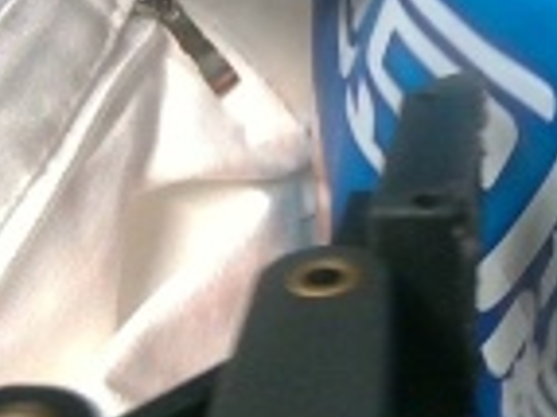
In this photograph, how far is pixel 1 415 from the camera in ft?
0.218

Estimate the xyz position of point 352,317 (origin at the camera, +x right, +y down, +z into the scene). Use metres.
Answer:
(0.006, 0.008, 0.067)

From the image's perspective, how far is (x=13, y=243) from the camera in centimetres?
21.4

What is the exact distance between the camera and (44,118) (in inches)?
8.90

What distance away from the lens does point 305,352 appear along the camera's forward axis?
65 mm

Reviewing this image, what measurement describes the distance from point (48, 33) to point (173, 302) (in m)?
0.077

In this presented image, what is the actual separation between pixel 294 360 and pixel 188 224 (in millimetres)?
183

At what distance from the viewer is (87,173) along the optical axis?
23.1 cm

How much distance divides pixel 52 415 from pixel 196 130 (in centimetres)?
18.8

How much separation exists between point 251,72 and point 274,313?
0.632ft

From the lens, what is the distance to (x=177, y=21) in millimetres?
255

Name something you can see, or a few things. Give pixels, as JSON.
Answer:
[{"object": "bag", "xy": [539, 33]}]

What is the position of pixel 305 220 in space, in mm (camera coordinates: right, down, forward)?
(9, 3, 261)

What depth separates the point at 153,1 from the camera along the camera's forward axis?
0.254 meters

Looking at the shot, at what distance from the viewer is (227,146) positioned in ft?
0.823
